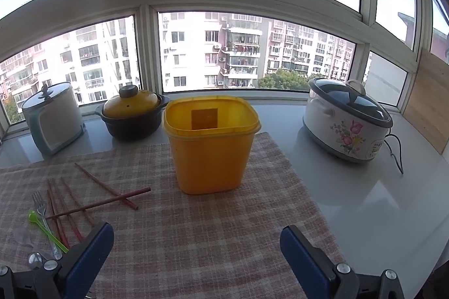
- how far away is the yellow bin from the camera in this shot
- 10.9 inches
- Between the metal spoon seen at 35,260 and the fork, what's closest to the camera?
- The metal spoon
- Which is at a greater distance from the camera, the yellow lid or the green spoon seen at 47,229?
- The yellow lid
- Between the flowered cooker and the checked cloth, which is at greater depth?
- The flowered cooker
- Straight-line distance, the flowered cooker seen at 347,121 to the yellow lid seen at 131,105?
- 19.8 inches
